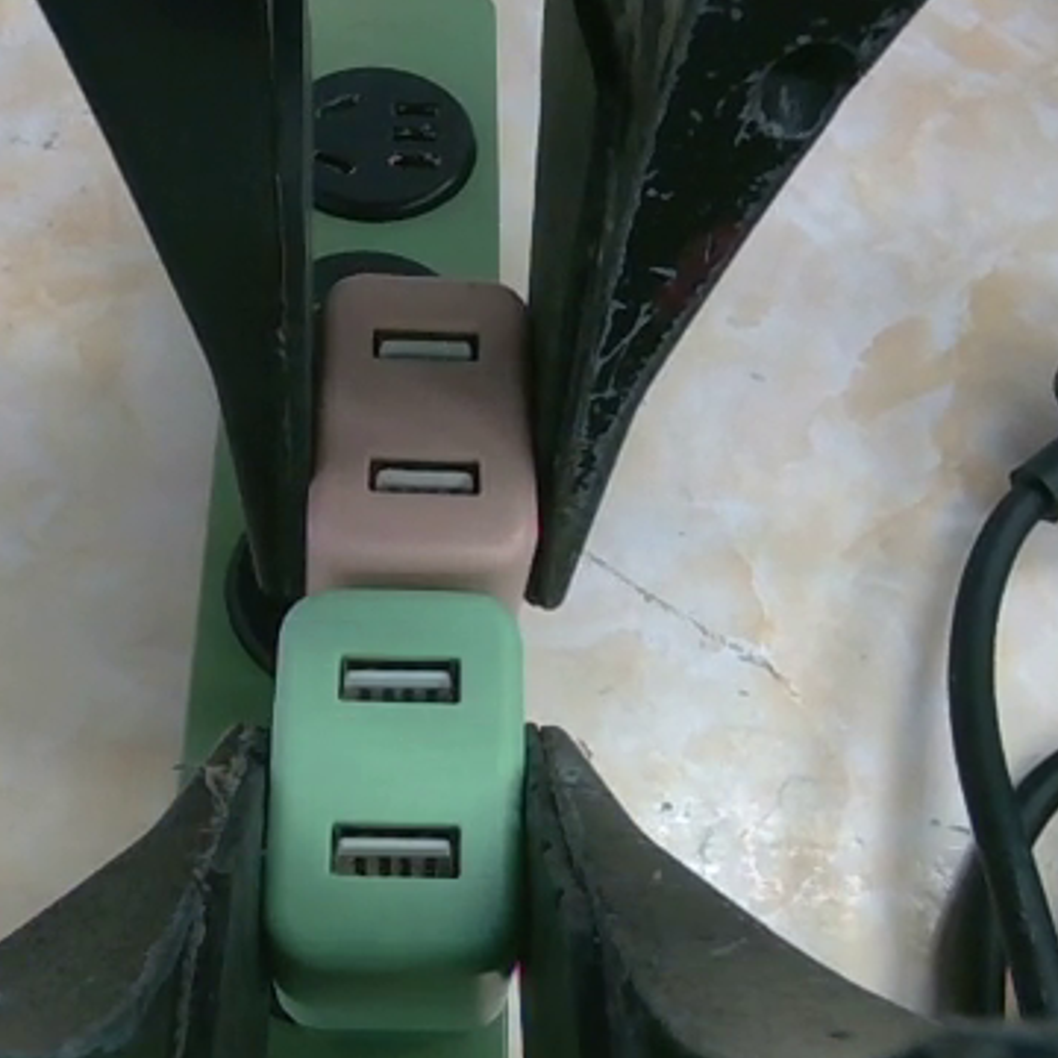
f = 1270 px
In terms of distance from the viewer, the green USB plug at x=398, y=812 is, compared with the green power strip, closer.
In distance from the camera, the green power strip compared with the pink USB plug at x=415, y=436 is farther.
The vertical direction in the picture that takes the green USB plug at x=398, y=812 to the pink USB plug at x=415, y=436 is up.
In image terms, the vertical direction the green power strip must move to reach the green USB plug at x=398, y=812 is down.
